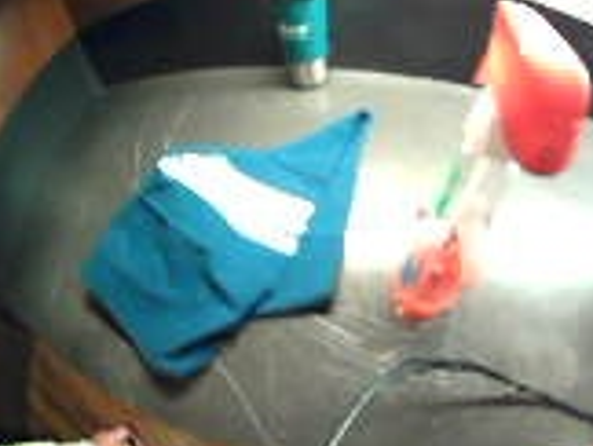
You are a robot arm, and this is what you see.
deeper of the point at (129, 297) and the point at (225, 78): the point at (225, 78)
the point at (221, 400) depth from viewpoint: 12.5 inches
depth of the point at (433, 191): 14.7 inches
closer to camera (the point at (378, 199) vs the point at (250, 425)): the point at (250, 425)
